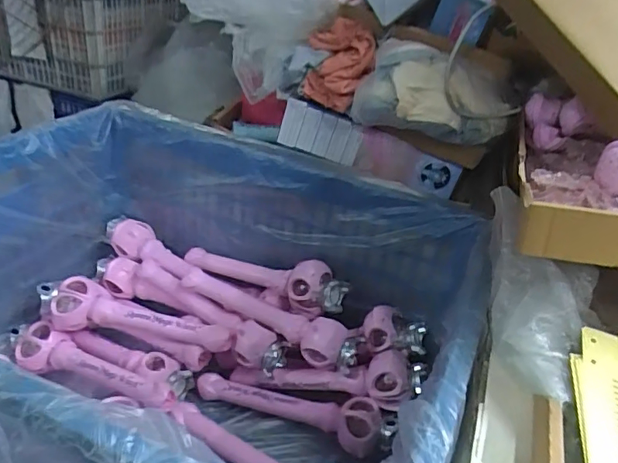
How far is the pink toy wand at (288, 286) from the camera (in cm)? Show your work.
Endpoints: (189, 250), (343, 310)
Real size ≈ 31.8 cm
Size in the image = √((343 - 189)² + (310 - 250)²) = 165 px
Focal length ≈ 510 px
Depth = focal length · real size / size in the image = 510 · 31.8 / 165 = 98.3 cm
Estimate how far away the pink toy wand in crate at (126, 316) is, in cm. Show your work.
Endpoints: (40, 307), (230, 334)
Real size ≈ 34.5 cm
Size in the image = √((230 - 40)² + (334 - 307)²) = 192 px
Depth = focal length · real size / size in the image = 510 · 34.5 / 192 = 91.6 cm
